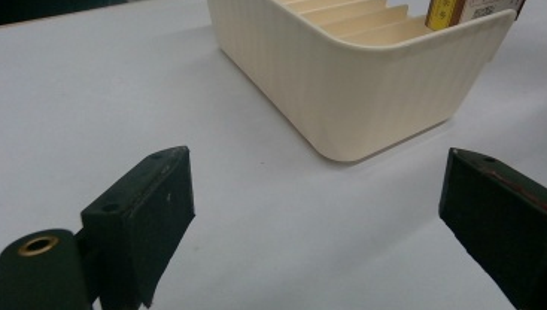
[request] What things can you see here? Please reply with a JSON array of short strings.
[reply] ["cream ribbed bin", "yellow and brown printed item in the bin", "two dark gripper jaws", "pale tabletop"]
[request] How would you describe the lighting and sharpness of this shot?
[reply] Dim, slightly soft and grainy
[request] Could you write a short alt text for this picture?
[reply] A robot gripper's two dark jaws reach over a pale tabletop toward a ribbed container.
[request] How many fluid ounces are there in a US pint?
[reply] A US pint holds 16 US fluid ounces.
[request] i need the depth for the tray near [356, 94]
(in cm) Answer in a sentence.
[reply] The tray near [356, 94] sits about 23.6 cm away.
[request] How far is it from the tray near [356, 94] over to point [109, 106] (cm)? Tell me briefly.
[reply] Approximately 26.3 cm.
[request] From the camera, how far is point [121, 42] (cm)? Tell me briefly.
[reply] Roughly 45.6 cm.
